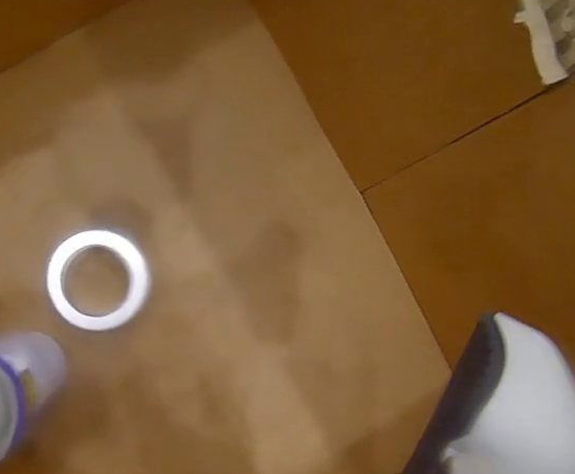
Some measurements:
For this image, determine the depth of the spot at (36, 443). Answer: Around 23.2 cm
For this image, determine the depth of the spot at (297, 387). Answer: Around 26.6 cm
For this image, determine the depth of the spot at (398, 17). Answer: Around 18.4 cm
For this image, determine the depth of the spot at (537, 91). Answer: Around 15.0 cm
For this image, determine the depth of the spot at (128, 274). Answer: Around 25.2 cm
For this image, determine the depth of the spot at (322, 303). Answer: Around 27.3 cm
